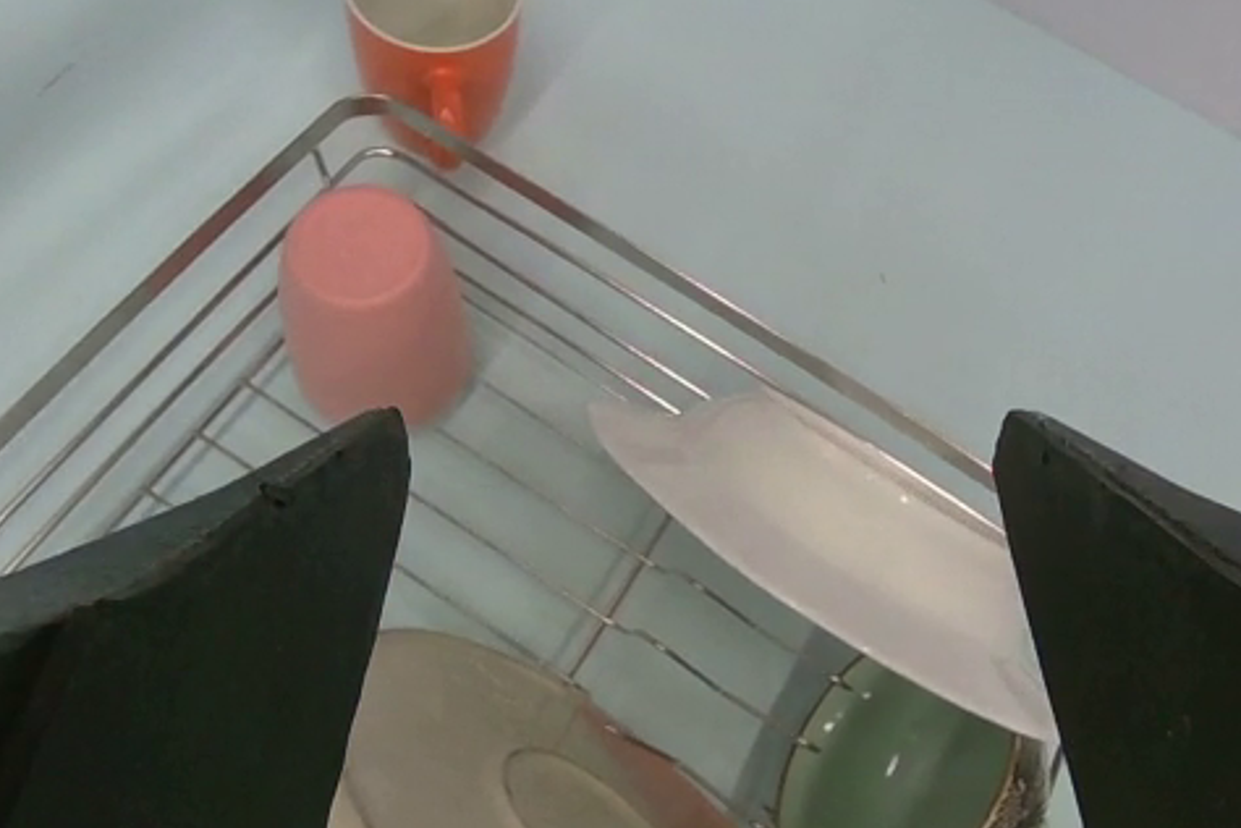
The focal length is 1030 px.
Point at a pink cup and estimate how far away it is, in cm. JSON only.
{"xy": [367, 286], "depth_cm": 37.3}
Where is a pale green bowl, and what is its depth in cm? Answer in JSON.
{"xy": [915, 810], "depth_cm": 37.6}
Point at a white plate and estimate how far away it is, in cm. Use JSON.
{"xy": [786, 496], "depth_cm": 31.7}
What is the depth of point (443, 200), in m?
0.54
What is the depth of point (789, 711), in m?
0.46
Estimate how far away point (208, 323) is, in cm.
48.7
